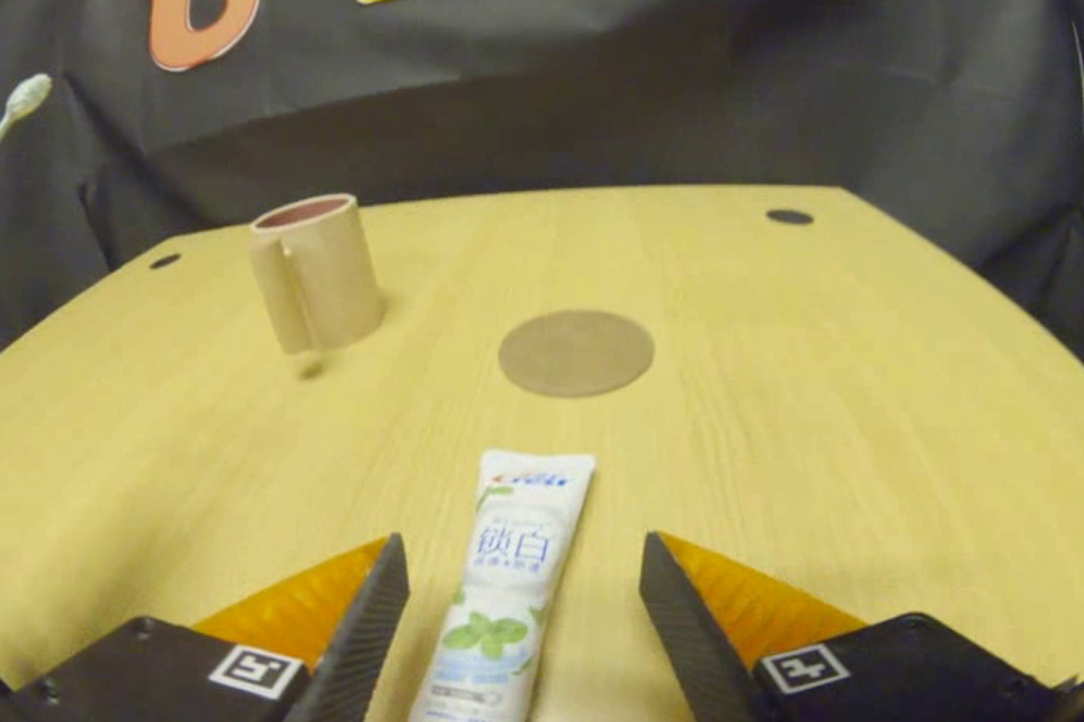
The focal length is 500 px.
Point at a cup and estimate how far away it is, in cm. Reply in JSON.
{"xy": [310, 254], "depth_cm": 30.5}
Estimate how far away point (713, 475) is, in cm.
20.6
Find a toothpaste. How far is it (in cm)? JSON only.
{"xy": [492, 661], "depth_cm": 12.1}
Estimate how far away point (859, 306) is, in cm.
31.4
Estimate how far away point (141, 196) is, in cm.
78.7
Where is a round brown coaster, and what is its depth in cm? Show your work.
Location: (575, 351)
Opposite edges: (498, 353), (654, 353)
Span in the image = 654 − 498 = 156 px
True span ≈ 9.6 cm
Depth = focal length × true span ÷ span in the image = 500 × 9.6 ÷ 156 = 30.8 cm
